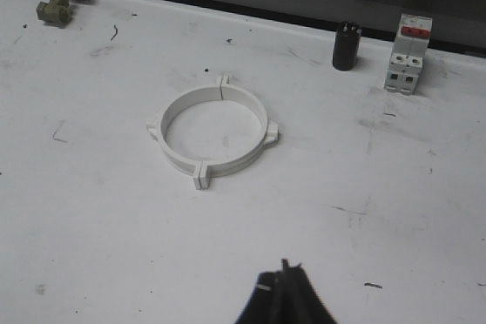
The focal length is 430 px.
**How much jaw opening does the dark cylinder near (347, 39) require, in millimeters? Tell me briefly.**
The width across the dark cylinder near (347, 39) works out to 27 mm.

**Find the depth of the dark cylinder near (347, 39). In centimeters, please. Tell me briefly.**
Measured from the camera, the dark cylinder near (347, 39) is 51.4 cm away.

